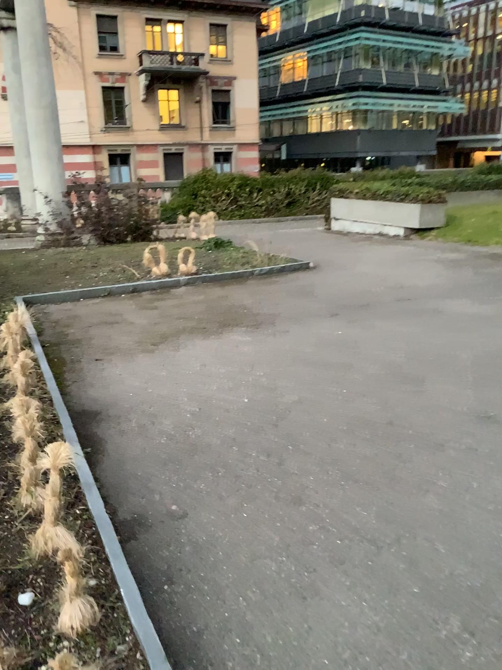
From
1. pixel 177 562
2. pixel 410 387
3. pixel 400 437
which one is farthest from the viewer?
pixel 410 387

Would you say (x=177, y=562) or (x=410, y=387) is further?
(x=410, y=387)

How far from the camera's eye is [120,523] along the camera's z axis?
7.50 feet

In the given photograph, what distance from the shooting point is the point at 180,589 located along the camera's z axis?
1.95 metres

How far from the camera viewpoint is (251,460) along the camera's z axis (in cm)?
276

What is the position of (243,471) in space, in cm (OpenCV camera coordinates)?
(-3, 69, 267)

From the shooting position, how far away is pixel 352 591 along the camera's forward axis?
1918mm

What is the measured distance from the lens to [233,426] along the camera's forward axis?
3.10 meters

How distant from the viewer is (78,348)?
14.5 feet

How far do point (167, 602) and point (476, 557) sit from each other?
1132 millimetres

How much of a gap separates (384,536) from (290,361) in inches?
75.8

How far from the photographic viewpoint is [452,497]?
240cm

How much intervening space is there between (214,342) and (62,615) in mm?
2798

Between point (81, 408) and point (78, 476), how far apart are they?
113cm

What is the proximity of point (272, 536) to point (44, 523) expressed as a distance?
874 millimetres

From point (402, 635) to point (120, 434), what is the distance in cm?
181

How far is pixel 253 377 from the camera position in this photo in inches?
148

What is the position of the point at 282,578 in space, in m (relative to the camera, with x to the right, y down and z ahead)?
(0.12, 0.90, 1.99)

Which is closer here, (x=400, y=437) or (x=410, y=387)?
(x=400, y=437)

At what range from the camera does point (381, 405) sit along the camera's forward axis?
3.29 meters

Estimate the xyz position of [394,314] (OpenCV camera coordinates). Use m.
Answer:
(1.29, -0.12, 4.96)

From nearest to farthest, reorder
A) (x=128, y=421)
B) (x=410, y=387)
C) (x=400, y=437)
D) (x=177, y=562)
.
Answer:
(x=177, y=562)
(x=400, y=437)
(x=128, y=421)
(x=410, y=387)

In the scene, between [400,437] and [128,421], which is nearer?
[400,437]
